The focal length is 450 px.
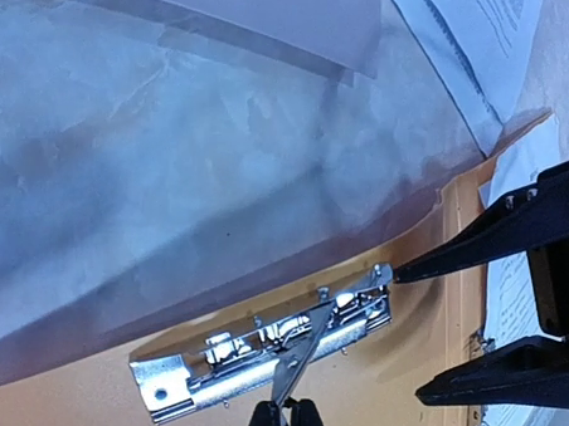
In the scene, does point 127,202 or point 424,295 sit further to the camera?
point 424,295

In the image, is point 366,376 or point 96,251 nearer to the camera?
point 96,251

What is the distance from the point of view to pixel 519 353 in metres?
0.160

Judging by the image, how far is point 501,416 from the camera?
0.328m

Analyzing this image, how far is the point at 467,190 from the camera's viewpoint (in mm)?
257

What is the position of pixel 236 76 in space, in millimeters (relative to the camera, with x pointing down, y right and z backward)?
(-53, -19, -165)

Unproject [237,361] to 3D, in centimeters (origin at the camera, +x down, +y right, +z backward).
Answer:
(4.9, -1.6, -14.2)

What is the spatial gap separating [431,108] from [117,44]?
0.177m

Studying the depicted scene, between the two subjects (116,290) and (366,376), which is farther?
(366,376)

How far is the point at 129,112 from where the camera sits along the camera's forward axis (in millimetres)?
141

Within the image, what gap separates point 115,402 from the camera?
0.141 m

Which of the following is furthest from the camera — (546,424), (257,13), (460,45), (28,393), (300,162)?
(546,424)

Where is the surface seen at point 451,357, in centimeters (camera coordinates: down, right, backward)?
(9.3, 10.7, -26.2)

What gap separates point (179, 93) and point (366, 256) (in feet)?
0.358

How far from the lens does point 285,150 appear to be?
0.594 feet

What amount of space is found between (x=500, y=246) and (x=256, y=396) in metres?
0.113

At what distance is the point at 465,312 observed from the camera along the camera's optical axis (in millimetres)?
265

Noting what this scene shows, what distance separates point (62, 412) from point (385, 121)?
193 mm

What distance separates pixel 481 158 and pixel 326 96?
14.5cm

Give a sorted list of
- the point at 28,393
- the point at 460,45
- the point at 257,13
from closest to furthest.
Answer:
the point at 28,393 → the point at 257,13 → the point at 460,45

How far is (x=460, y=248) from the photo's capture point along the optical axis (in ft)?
0.488

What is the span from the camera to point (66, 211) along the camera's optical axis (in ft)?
0.429
